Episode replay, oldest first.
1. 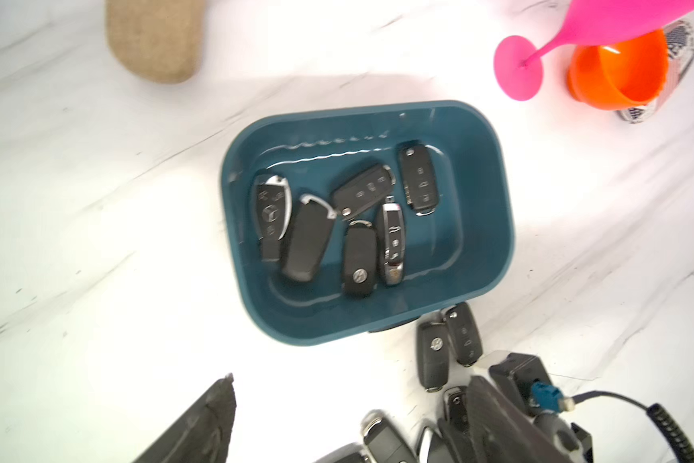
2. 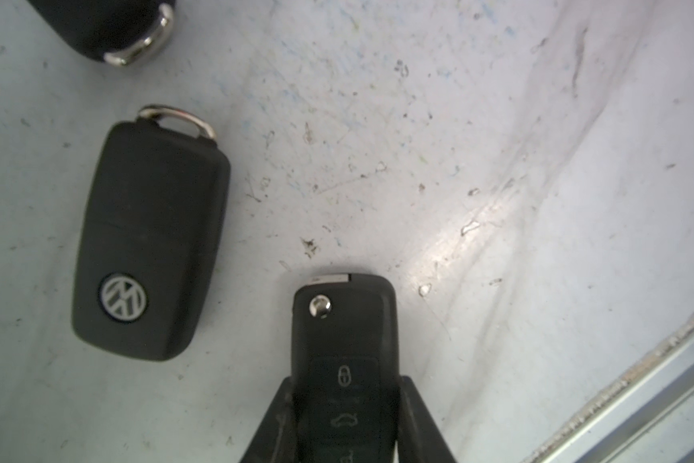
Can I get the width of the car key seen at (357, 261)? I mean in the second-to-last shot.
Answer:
3.4 cm
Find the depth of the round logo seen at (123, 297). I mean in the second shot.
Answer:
7.3 cm
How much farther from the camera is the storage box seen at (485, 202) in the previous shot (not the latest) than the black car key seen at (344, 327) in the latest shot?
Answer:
18.8 cm
